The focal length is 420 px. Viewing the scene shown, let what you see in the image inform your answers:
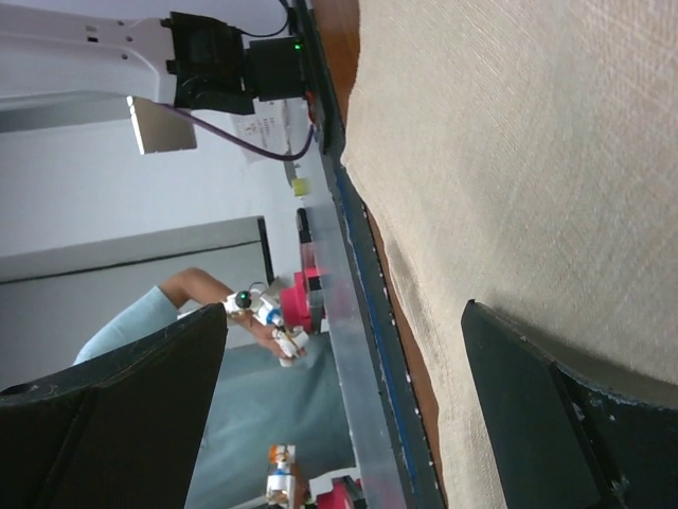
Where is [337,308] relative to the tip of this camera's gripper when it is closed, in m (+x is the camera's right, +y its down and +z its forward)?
(-0.014, 0.052, 0.477)

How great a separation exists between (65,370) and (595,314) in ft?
0.381

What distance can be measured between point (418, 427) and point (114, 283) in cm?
277.1

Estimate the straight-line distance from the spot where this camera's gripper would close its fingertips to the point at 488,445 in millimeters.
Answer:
73

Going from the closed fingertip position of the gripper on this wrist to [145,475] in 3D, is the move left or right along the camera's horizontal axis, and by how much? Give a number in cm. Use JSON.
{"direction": "left", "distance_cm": 4.3}

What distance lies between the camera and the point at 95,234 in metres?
2.428

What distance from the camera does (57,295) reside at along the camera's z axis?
2.554m

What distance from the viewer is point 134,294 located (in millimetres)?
2599

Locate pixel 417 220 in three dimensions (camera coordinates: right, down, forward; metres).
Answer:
(0.035, -0.020, 0.205)

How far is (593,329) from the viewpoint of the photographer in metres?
0.096

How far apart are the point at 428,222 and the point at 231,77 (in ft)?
1.033

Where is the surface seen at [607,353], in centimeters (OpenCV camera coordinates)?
(5.9, 2.1, 9.3)

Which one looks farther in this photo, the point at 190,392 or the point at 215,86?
the point at 215,86

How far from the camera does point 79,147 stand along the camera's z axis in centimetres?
258.5

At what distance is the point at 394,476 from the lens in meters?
0.402

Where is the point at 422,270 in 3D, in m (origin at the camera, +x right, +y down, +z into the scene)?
(0.037, 0.005, 0.207)

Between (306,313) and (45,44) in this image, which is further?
(306,313)

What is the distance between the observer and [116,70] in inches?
14.62

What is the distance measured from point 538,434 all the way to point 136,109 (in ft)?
4.085

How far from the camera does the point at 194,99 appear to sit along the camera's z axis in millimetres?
416

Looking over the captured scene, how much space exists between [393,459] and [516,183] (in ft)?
1.134

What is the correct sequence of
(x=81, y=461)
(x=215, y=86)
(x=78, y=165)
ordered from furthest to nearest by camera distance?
(x=78, y=165) > (x=215, y=86) > (x=81, y=461)

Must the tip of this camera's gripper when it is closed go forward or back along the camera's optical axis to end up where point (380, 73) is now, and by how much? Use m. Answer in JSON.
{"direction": "forward", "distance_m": 0.074}

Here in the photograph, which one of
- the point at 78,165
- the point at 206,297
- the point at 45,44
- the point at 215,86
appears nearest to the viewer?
the point at 45,44

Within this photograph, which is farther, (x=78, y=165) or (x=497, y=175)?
(x=78, y=165)

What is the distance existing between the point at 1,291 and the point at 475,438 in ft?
10.577

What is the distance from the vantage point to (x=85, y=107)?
8.822 ft
